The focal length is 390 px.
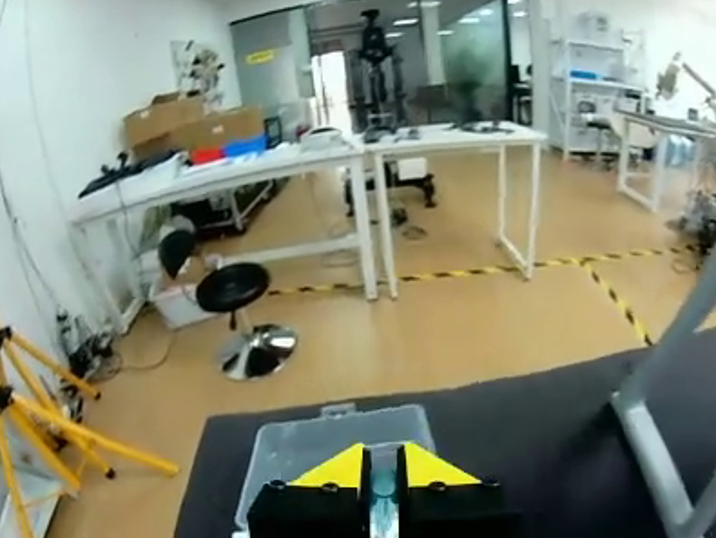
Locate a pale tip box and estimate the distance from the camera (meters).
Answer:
[328, 433], 0.285 meters

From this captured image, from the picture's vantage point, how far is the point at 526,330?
4.984 ft

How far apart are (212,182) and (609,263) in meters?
2.103

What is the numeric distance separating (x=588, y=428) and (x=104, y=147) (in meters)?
2.969

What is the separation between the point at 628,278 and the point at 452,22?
4.637 m

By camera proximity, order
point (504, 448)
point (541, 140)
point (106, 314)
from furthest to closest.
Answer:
point (106, 314), point (541, 140), point (504, 448)

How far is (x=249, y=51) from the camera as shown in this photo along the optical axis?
4859mm

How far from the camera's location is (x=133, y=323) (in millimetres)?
2053

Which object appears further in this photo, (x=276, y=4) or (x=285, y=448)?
(x=276, y=4)

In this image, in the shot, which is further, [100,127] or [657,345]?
[100,127]

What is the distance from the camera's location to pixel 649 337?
4.318 ft

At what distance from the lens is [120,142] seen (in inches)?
94.09

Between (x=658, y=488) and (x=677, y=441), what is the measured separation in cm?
6.7

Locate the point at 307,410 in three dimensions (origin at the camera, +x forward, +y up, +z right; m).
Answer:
(0.358, -0.138, -0.051)

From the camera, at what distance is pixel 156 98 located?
2712mm

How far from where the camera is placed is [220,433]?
336 millimetres

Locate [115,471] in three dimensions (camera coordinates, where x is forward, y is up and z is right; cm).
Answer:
(112.4, -75.5, -96.6)

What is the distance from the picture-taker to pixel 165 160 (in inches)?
66.76
